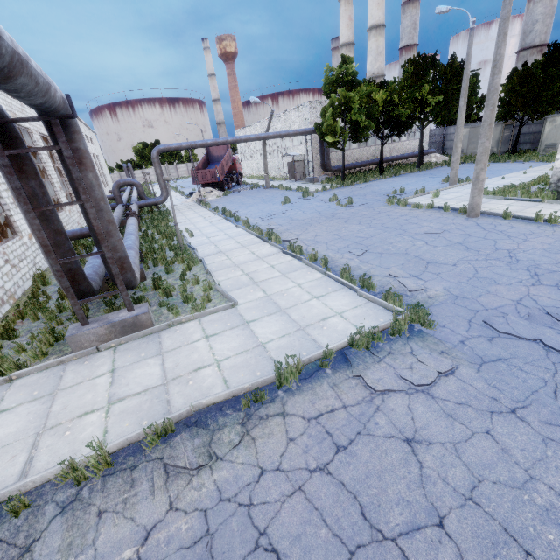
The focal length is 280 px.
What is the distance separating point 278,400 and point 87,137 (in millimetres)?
54124

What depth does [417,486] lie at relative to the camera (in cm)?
326

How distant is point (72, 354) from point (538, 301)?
10.5m

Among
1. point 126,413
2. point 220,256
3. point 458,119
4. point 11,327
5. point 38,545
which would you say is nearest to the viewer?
point 38,545

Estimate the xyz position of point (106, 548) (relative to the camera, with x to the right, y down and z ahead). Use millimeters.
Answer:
(-1924, 2971, 3102)

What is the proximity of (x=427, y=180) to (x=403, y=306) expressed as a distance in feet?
67.4

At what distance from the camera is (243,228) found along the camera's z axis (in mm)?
15484

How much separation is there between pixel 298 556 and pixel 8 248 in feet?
45.4

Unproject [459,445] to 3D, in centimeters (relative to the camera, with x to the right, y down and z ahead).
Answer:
(232, 214, 361)

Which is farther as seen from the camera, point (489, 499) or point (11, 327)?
point (11, 327)

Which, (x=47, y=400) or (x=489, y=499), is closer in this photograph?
(x=489, y=499)

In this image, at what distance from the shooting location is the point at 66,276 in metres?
6.34

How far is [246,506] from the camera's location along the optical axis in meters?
3.30

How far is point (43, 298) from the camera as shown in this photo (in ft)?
30.7

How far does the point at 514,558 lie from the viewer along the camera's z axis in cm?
263

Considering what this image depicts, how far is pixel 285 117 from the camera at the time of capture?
3434cm

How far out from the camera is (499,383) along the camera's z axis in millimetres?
4387

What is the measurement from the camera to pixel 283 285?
8516 mm

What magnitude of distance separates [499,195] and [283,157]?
28058 mm

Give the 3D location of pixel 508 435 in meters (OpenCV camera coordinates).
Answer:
(2.99, 2.03, 3.66)

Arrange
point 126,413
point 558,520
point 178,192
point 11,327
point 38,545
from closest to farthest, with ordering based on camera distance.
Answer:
point 558,520, point 38,545, point 126,413, point 11,327, point 178,192

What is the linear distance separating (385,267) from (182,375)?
6.58m

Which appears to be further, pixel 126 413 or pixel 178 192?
pixel 178 192
